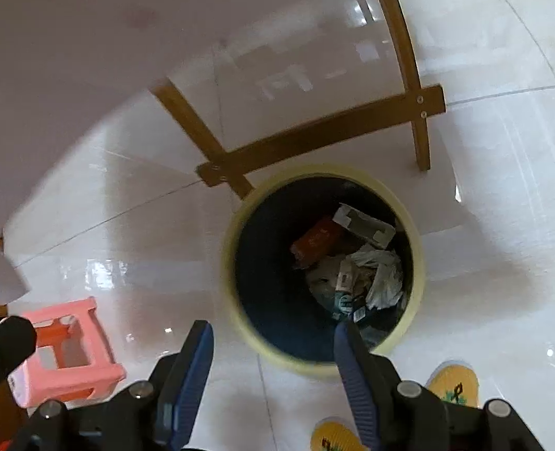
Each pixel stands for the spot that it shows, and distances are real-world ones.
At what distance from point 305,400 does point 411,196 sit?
44.1 cm

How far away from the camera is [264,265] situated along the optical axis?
0.451 m

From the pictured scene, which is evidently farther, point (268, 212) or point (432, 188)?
point (432, 188)

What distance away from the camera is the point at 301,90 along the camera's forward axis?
0.641m

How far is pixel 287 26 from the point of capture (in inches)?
26.72

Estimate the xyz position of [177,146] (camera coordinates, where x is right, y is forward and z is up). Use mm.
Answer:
(-254, 772, 205)

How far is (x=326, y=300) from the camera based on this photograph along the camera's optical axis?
0.540m

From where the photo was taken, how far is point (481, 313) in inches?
17.74

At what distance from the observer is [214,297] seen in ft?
2.223

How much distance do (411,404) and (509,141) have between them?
595 millimetres

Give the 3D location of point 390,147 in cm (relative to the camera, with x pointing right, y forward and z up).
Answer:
(20.9, 55.1, 14.6)

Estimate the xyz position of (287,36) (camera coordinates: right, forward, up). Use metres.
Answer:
(0.024, 0.674, 0.460)

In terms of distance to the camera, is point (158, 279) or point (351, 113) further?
point (158, 279)

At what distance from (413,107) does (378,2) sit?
1.341ft

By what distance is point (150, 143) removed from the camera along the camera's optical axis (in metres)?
0.818

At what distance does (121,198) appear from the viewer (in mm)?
846

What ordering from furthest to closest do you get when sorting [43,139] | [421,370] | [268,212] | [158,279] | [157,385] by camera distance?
[158,279] → [421,370] → [268,212] → [43,139] → [157,385]

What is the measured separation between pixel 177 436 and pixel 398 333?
27.8 centimetres

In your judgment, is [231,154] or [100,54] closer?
[100,54]

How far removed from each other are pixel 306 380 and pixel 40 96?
2.012 feet

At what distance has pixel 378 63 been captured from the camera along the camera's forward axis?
22.84 inches

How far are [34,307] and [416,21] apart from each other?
167.0cm

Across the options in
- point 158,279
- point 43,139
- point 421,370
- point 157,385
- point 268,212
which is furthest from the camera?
point 158,279
